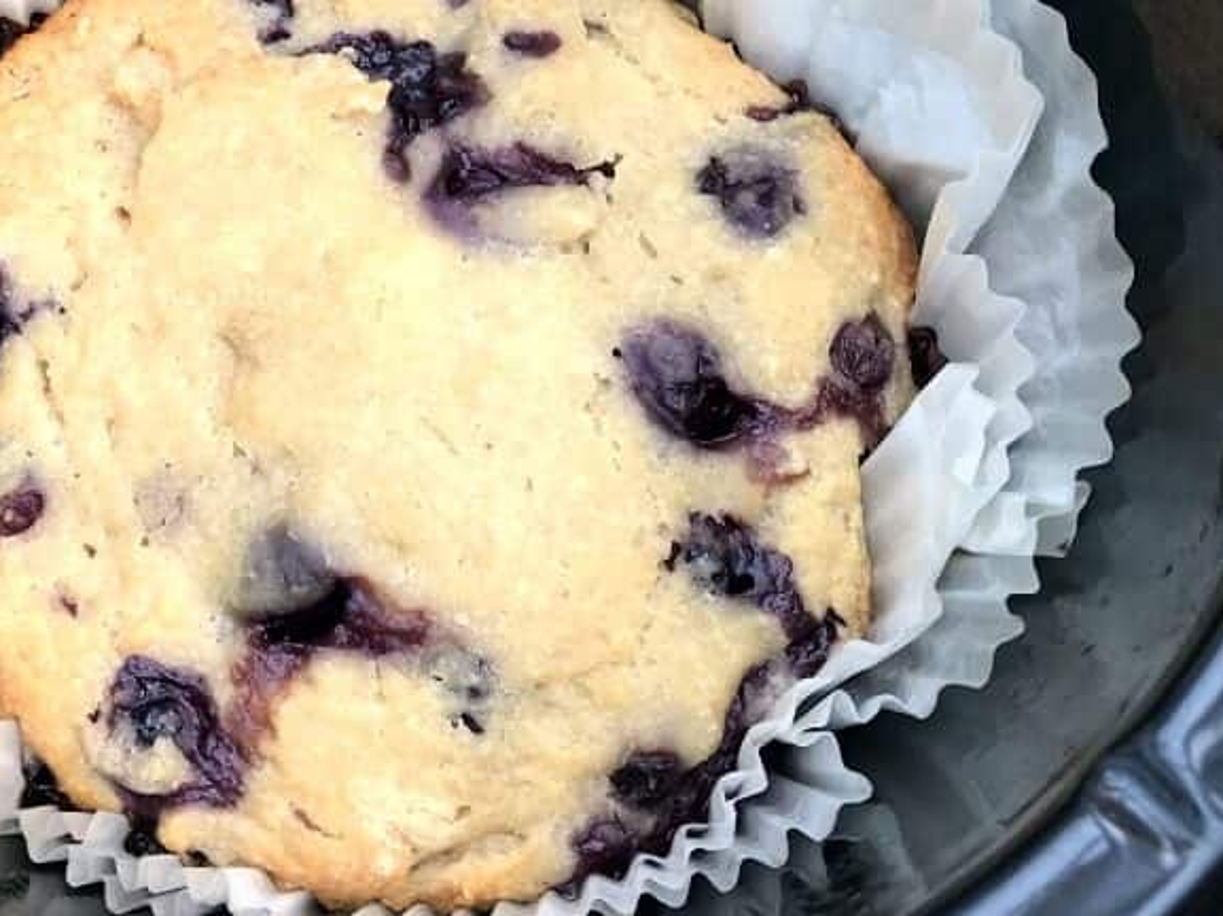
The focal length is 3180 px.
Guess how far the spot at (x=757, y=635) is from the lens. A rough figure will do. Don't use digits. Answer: Nineteen inches.
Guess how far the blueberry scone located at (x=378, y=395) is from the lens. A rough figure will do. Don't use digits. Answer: Nineteen inches.
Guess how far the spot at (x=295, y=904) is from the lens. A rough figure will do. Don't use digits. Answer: Nineteen inches.
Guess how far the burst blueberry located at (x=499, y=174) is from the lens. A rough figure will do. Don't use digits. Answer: Twenty inches.
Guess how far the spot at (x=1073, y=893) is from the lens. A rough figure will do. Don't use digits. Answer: Sixteen inches.
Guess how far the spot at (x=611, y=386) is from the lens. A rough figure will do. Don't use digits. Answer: Nineteen inches.
